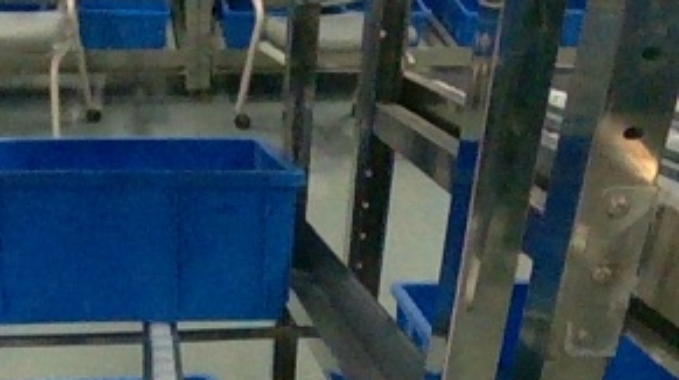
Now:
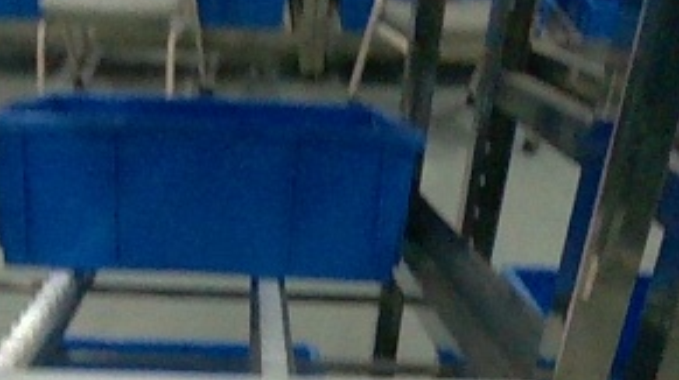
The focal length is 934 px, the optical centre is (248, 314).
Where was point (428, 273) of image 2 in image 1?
[318, 304]
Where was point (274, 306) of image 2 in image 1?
[165, 355]
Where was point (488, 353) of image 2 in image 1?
out of view
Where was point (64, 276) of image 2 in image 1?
out of view
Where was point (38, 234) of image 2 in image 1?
out of view
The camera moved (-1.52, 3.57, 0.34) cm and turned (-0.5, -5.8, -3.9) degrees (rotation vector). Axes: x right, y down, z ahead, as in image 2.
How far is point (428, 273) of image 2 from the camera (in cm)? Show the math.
Same point in image 1: (318, 304)
Lens distortion: small
Without the rotation = (318, 304) rotated by (0.5, 5.8, 3.9) degrees = (415, 304)
Parallax in y = 304 - 273 = 31 px
Pixels from centre = 304 - 314 = -10 px
Depth = (focal length × move down - pixels from centre × move ahead) / parallax = (934 × 3.57 - (-10) × 0.34) / 31 = (3334.38 - (-3.4)) / 31 = 3337.78 / 31 = 107.7 cm
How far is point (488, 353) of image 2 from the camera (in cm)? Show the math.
Same point in image 1: out of view, so can't triangulate
Depth by eye ≈ 86.9 cm
